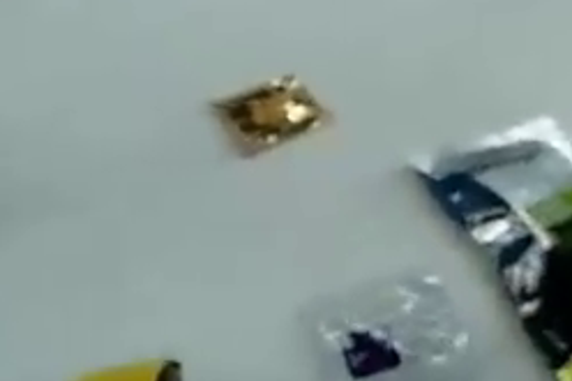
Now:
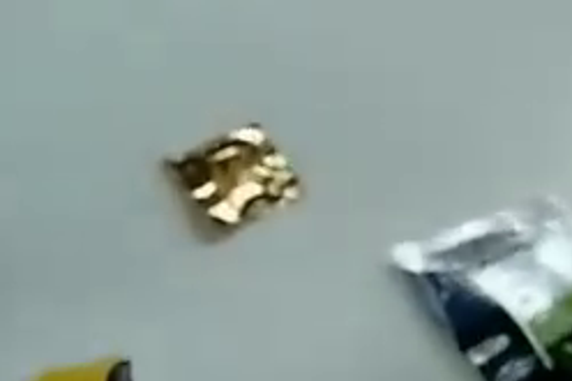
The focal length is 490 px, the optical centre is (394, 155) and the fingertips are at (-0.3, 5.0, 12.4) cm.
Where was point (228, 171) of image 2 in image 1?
[265, 107]
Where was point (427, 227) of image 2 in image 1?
[437, 141]
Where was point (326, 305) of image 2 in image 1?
[348, 199]
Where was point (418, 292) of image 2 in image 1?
[428, 188]
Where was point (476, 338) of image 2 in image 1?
[479, 222]
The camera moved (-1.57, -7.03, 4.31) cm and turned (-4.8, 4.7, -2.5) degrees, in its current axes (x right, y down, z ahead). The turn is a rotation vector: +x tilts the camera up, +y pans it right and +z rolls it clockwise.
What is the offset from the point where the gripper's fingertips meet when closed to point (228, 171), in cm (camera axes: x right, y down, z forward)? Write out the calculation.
Same point in image 1: (265, 107)
Lens distortion: small
With the camera's turn undone = (265, 107) rotated by (4.8, -4.7, 2.5) degrees = (222, 57)
Shift in y = 57 - 171 = -114 px
Pixels from centre = 57 - 155 = -98 px
Depth = (focal length · move down - pixels from centre · move ahead) / shift = (490 · (-7.03) - (-98) · 4.31) / (-114) = (-3444.7 - (-422.38)) / (-114) = -3022.32 / (-114) = 26.5 cm
Right of the camera ≈ -9.4 cm
Down from the camera ≈ 0.9 cm
Offset = (right, down, depth) - fingertips = (-9.4, 0.9, 26.5) - (-0.3, 5.0, 12.4) = (-9.1, -4.1, 14.1) cm
Between the fingers? no
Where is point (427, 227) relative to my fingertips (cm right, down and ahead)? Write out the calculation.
Same point in image 1: (437, 141)
Lens distortion: small
With the camera's turn undone = (437, 141) rotated by (4.8, -4.7, 2.5) degrees = (398, 101)
Shift in y = 101 - 227 = -126 px
Pixels from centre = 101 - 155 = -54 px
Depth = (focal length · move down - pixels from centre · move ahead) / shift = (490 · (-7.03) - (-54) · 4.31) / (-126) = (-3444.7 - (-232.74)) / (-126) = -3211.96 / (-126) = 25.5 cm
Right of the camera = (x - centre x) · depth / focal length = (427 - 394) · 25.5 / 490 = 1.7 cm
Down from the camera = (y - centre y) · depth / focal length = (227 - 155) · 25.5 / 490 = 3.7 cm
Offset = (right, down, depth) - fingertips = (1.7, 3.7, 25.5) - (-0.3, 5.0, 12.4) = (2.0, -1.3, 13.1) cm
Between the fingers? no
